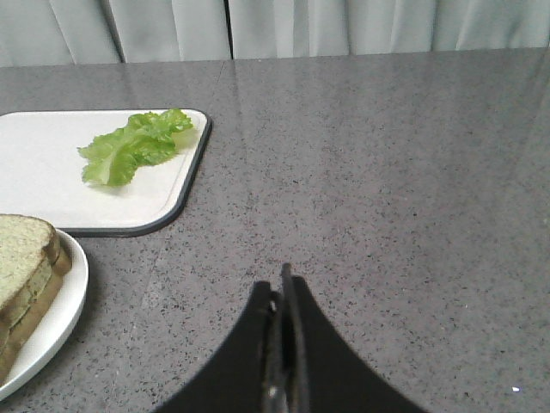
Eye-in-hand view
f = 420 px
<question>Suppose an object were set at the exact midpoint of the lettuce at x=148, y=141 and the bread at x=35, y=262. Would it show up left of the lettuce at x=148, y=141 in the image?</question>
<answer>yes</answer>
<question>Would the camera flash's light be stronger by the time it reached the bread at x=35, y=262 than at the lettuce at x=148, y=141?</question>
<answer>yes</answer>
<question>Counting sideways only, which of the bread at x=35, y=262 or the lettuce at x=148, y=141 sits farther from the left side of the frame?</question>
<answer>the lettuce</answer>
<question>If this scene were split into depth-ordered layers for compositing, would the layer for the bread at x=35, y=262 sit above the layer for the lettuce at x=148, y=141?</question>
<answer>yes</answer>
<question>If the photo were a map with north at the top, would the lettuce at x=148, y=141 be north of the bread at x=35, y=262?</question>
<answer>yes</answer>
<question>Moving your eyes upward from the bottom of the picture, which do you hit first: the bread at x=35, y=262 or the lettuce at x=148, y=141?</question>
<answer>the bread</answer>
